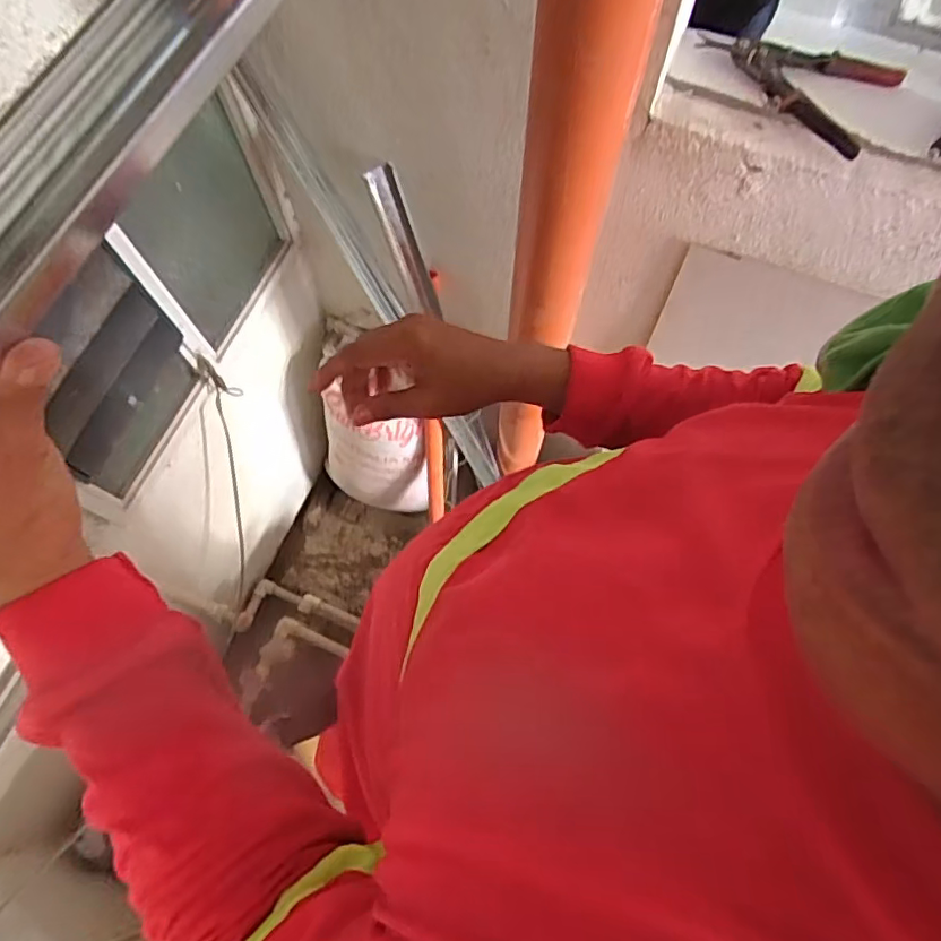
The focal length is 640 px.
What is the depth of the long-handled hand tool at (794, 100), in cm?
73.6
